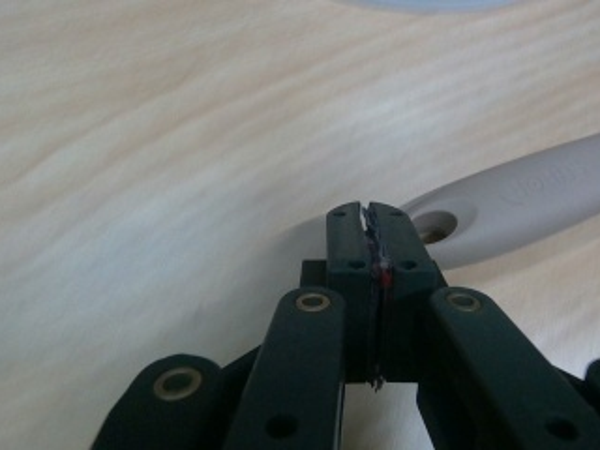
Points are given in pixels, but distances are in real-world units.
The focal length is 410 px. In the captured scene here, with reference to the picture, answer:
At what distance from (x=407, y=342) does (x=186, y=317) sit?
57mm

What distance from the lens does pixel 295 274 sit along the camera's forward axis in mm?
111

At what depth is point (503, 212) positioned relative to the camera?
0.114 metres

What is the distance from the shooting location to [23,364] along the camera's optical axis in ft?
0.331

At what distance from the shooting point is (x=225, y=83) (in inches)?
5.27

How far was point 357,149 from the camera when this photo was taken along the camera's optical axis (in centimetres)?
12.6

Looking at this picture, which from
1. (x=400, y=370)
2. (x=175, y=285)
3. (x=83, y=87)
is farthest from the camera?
(x=83, y=87)

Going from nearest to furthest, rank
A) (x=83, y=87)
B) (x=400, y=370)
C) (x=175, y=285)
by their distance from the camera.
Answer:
(x=400, y=370) → (x=175, y=285) → (x=83, y=87)

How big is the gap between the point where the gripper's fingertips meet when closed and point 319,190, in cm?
2.2

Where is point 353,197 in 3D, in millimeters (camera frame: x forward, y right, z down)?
(120, 16, -8)

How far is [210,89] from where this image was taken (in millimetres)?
133

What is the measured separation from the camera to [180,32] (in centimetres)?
14.1

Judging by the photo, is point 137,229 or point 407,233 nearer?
point 407,233

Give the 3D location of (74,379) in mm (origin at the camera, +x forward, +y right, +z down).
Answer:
(100, -54, 37)

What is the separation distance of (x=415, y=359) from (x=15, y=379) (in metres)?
0.093

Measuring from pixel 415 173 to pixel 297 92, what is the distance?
1.84 inches

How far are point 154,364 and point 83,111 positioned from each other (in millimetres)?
97

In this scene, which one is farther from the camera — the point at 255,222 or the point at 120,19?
the point at 120,19

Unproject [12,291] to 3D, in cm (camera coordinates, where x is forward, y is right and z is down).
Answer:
(10.8, -7.3, 1.7)

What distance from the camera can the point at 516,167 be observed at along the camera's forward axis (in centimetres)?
12.3

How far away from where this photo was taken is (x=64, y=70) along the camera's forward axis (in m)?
0.134

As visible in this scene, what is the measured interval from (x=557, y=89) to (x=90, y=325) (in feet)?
0.539

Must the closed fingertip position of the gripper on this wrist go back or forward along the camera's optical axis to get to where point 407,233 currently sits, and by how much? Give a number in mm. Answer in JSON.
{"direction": "back", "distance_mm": 26}

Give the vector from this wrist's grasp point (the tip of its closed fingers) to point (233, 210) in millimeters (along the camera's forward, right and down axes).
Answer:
(6, -36, -10)

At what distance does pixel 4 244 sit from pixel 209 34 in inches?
3.55

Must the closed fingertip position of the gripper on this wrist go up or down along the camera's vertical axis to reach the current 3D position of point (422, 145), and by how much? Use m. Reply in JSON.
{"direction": "up", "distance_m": 0.032}

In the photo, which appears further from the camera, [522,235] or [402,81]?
[402,81]
